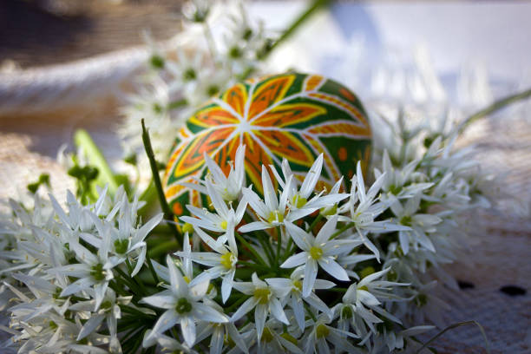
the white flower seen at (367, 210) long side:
2 centimeters
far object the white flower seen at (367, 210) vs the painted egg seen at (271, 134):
the painted egg
